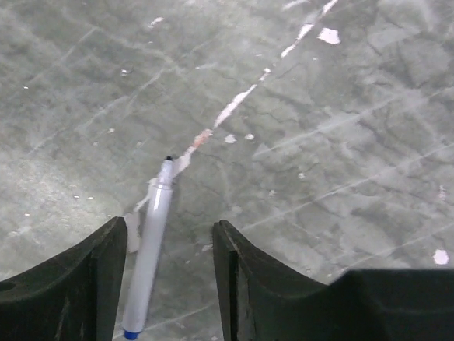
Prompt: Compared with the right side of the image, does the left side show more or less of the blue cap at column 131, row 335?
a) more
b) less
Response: a

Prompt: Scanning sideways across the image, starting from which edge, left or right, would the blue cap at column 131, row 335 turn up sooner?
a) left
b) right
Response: a

